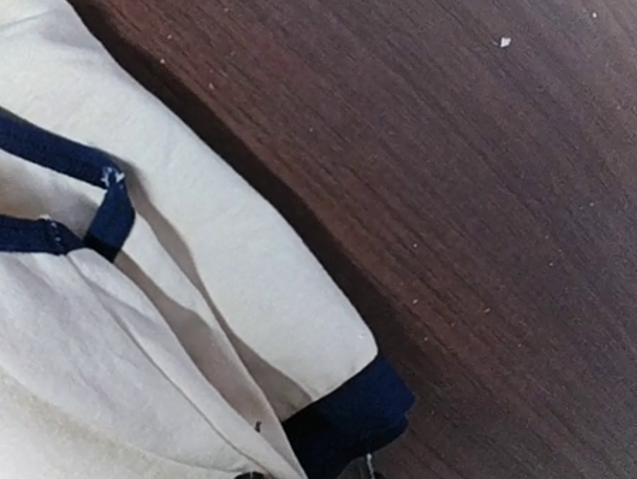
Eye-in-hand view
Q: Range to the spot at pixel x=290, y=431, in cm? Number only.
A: 11.0
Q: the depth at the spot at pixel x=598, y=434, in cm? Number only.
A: 13.9
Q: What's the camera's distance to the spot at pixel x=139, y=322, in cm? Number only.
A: 9.6
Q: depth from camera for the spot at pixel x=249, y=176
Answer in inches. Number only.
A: 4.6
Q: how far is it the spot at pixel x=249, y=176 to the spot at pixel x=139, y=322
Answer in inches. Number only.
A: 1.8
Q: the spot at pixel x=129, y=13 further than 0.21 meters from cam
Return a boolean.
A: false
